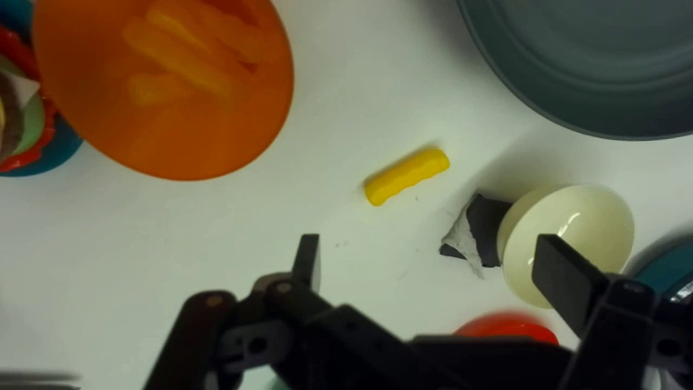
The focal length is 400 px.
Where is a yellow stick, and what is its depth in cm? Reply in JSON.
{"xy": [407, 177], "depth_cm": 24.1}
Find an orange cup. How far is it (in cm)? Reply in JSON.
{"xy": [183, 154], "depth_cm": 15.2}
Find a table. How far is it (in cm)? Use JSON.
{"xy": [135, 244], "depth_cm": 24.7}
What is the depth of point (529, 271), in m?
0.258
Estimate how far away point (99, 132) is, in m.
0.137
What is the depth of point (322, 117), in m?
0.223
